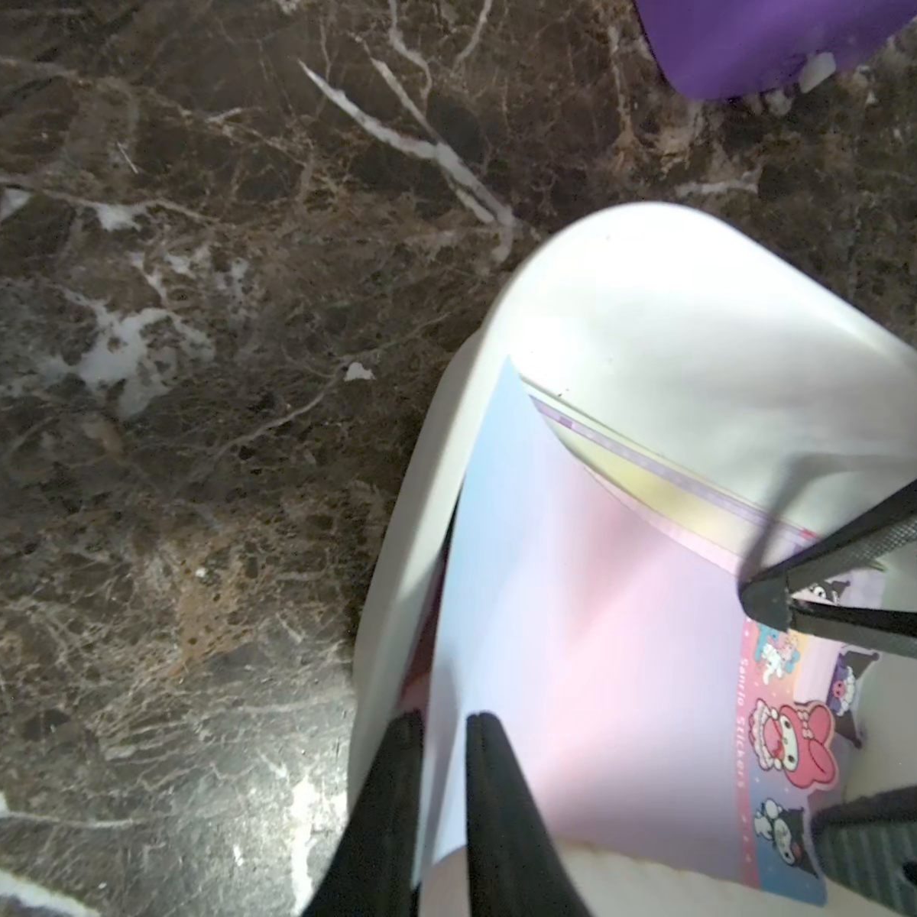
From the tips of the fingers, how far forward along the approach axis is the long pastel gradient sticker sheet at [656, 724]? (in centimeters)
It's 6.0cm.
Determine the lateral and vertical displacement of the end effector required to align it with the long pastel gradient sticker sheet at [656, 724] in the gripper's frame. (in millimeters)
Move 79mm to the right and 79mm down.
